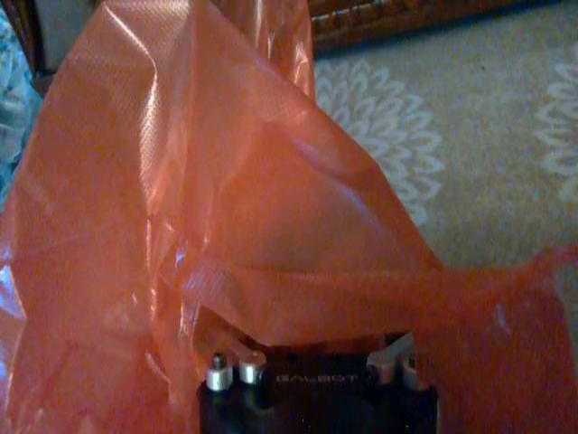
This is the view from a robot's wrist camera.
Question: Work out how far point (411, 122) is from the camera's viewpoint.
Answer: Approximately 57.1 cm.

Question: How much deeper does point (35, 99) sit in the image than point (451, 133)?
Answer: Approximately 17.7 cm.

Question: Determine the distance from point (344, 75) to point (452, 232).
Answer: Approximately 35.0 cm.

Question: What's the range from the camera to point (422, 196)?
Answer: Approximately 51.1 cm.

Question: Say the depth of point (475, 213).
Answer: Approximately 47.6 cm.

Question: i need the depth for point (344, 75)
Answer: Approximately 65.8 cm.

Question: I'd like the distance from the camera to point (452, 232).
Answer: Approximately 47.5 cm.

